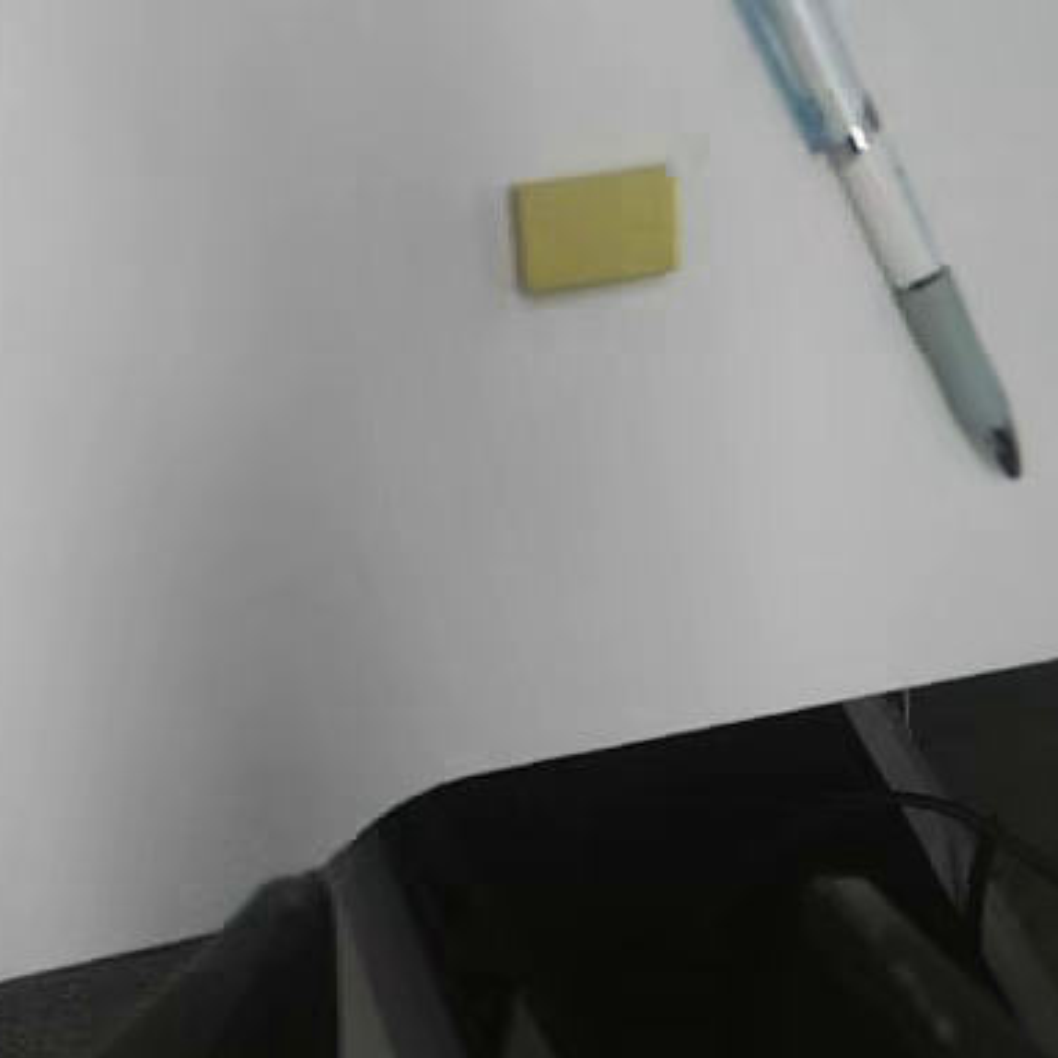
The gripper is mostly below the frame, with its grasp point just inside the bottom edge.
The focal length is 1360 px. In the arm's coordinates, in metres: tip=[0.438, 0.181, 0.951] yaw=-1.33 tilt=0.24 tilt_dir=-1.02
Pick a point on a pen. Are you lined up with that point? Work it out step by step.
Pen: at (830, 111)
Where the gripper would land: (357, 548)
Error right in the image ≈ 0.098 m
Error up in the image ≈ 0.087 m
Image right, in the arm's axes = (cos(yaw), sin(yaw)) = (cos(-1.33), sin(-1.33)) = (0.238, -0.971)
Image up, in the arm's axes = (-sin(yaw), cos(yaw)) = (0.971, 0.238)
Move = error right × image right + error up × image up = 0.098 × (0.238, -0.971) + 0.087 × (0.971, 0.238) = (0.108, -0.074) m
Goal = tip + move = (0.438, 0.181) + (0.108, -0.074) = (0.546, 0.107) m
Distance to move = √(0.108² + (-0.074)²) = 0.131 m
Lined up (within 0.02 m)? 0.131 ≥ 0.02, so no
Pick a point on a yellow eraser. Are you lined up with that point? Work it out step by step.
Yellow eraser: at (592, 227)
Where the gripper would land: (357, 548)
Error right in the image ≈ 0.048 m
Error up in the image ≈ 0.064 m
Image right, in the arm's axes = (cos(yaw), sin(yaw)) = (cos(-1.33), sin(-1.33)) = (0.238, -0.971)
Image up, in the arm's axes = (-sin(yaw), cos(yaw)) = (0.971, 0.238)
Move = error right × image right + error up × image up = 0.048 × (0.238, -0.971) + 0.064 × (0.971, 0.238) = (0.074, -0.031) m
Goal = tip + move = (0.438, 0.181) + (0.074, -0.031) = (0.512, 0.150) m
Distance to move = √(0.074² + (-0.031)²) = 0.080 m
Lined up (within 0.02 m)? 0.080 ≥ 0.02, so no
